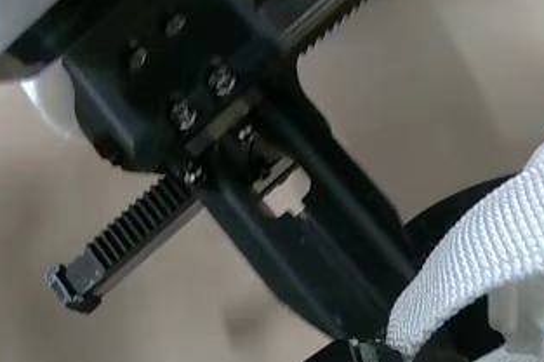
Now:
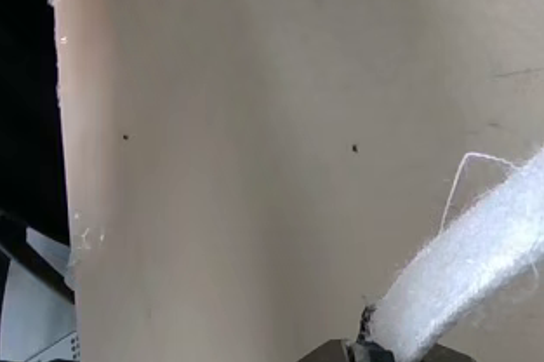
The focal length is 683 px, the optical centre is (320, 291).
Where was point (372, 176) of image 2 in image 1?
out of view
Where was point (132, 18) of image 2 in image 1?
out of view
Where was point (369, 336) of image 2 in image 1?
on the gripper
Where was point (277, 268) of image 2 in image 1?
out of view
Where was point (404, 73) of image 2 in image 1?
out of view
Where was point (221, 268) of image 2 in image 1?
out of view
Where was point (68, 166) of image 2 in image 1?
out of view
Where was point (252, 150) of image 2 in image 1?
out of view
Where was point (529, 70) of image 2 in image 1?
out of view
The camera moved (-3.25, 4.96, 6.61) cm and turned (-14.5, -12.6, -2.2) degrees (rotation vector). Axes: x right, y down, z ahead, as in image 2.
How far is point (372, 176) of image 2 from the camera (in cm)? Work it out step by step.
Same point in image 1: out of view, so can't triangulate
Depth ≈ 13.4 cm
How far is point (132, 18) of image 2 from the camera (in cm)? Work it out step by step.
Same point in image 1: out of view, so can't triangulate
Depth ≈ 19.5 cm
